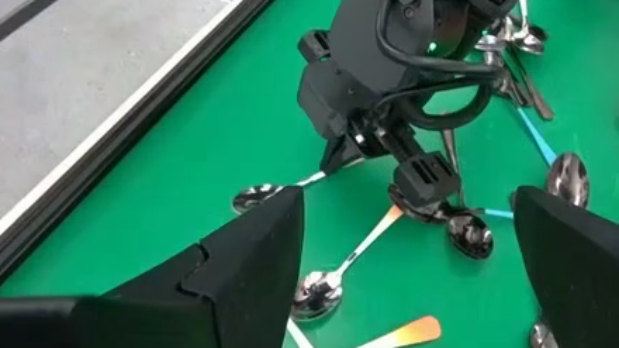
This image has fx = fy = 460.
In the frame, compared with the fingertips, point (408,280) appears lower.
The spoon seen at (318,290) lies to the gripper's left.
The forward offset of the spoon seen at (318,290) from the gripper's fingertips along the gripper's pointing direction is 19.2 cm.
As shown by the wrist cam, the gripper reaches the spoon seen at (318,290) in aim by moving down.
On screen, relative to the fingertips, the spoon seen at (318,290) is lower.
